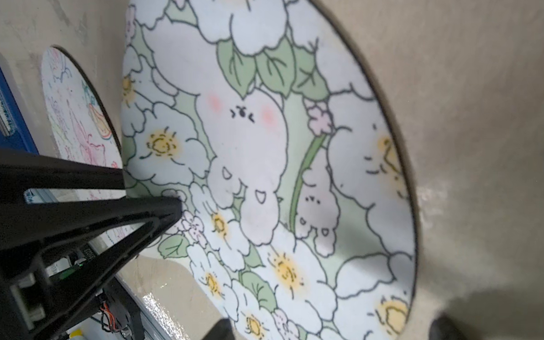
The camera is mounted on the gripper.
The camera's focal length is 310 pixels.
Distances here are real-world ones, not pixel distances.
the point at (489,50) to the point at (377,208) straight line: 2 inches
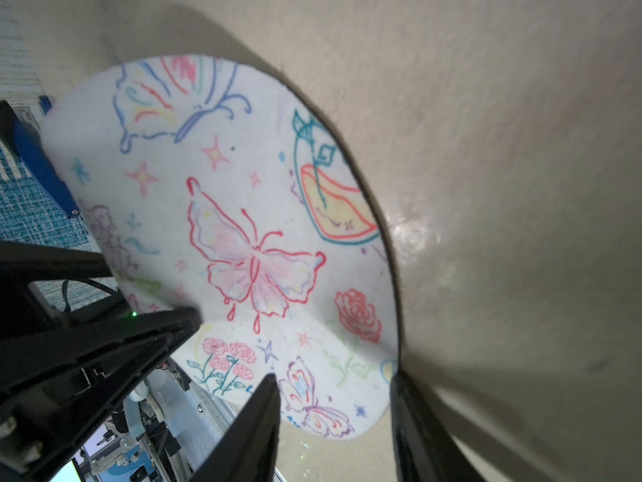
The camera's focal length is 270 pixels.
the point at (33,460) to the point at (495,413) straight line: 7 inches
